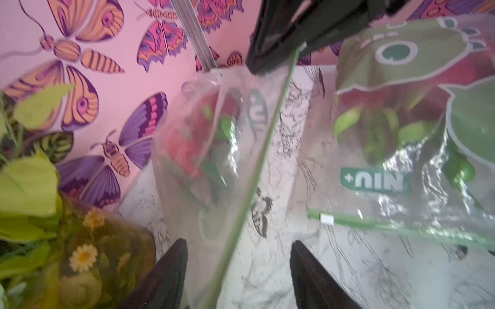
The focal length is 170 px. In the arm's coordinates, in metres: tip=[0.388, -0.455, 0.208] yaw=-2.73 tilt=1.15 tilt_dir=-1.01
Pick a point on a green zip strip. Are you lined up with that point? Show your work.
Green zip strip: pixel (440, 235)
Spot straight below the gripper: (283, 275)
Gap right in the image ≈ 0.167 m
Gap up in the image ≈ 0.024 m
Image right, in the arm's axes = (cos(yaw), sin(yaw)) = (cos(-2.73), sin(-2.73)) = (-0.916, -0.400)
Image up, in the arm's axes = (-sin(yaw), cos(yaw)) = (0.400, -0.916)
Move = gap right × image right + gap up × image up = 0.167 × (-0.916, -0.400) + 0.024 × (0.400, -0.916) = (-0.143, -0.089) m
Target = tip + move = (0.388, -0.455) + (-0.143, -0.089) = (0.245, -0.544) m
Distance to move = √((-0.143)² + (-0.089)²) = 0.168 m
Lined up (within 0.02 m)? 0.168 ≥ 0.02, so no
